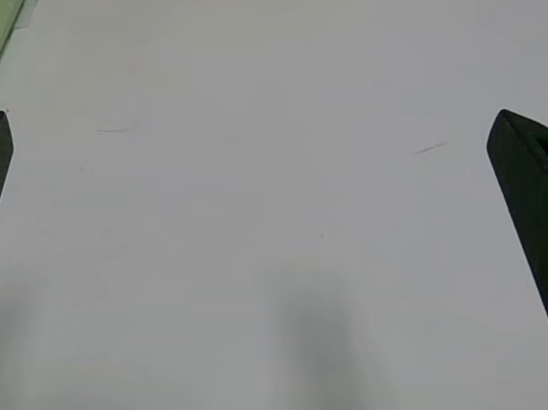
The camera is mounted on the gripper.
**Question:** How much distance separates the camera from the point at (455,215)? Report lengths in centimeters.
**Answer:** 24.1 centimeters, roughly.

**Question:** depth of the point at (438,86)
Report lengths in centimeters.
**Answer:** About 29.9 centimeters from the camera.

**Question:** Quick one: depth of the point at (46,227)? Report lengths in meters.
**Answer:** About 0.218 meters.

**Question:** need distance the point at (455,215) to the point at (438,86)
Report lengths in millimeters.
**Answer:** Around 83 millimeters, point to point.

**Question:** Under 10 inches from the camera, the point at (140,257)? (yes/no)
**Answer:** Yes.

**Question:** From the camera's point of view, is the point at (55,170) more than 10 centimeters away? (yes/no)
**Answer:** Yes.

